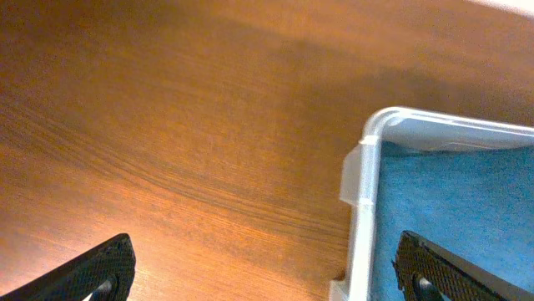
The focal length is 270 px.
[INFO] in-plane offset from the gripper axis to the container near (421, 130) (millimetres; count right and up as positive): 146, -22
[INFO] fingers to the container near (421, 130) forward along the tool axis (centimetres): 16.7
